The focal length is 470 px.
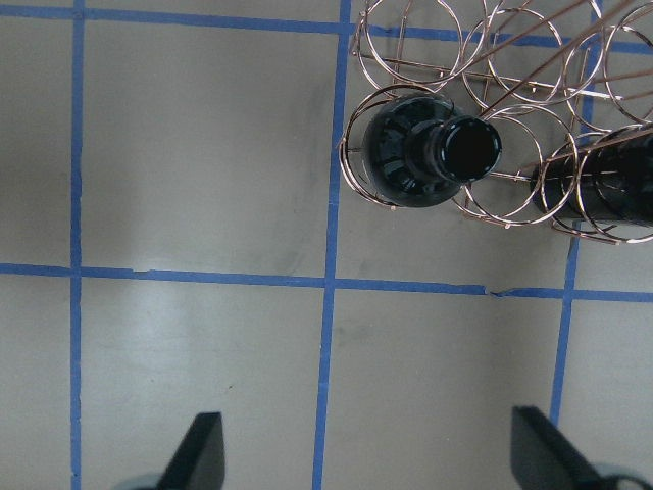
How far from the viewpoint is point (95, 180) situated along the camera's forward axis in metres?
0.444

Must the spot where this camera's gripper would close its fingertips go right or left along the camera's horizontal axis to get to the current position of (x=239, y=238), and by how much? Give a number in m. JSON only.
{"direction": "left", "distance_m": 0.101}

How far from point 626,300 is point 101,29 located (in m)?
0.568

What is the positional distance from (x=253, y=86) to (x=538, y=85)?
0.877ft

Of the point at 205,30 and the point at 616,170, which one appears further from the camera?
the point at 205,30

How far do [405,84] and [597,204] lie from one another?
188 mm

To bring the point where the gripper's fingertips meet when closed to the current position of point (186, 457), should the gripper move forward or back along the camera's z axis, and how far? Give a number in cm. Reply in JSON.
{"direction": "back", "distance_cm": 4.3}

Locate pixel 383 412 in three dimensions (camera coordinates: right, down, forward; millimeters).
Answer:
(51, 173, 477)

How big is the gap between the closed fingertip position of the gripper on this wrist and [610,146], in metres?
0.280

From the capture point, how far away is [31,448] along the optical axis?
0.471 metres

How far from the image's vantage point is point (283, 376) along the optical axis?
18.51 inches

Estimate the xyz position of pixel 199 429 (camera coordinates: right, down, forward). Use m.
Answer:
(-0.037, 0.052, 0.131)

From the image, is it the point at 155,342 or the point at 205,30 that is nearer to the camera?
the point at 205,30

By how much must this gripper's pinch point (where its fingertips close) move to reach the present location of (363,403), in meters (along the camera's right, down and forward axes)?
(0.021, 0.103, 0.316)

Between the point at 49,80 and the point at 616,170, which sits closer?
the point at 616,170

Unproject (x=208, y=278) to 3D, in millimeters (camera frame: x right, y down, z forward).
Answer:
(-120, 35, 457)

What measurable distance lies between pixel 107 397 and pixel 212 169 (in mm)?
249

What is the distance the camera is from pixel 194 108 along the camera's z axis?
43.9cm

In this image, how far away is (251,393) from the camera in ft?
1.545

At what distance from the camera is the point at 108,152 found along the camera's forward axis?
1.448 feet

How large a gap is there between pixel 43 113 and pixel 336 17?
0.936 feet

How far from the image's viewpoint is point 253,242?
0.455m

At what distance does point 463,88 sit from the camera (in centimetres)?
44.5

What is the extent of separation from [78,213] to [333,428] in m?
0.325

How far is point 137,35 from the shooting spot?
16.95 inches
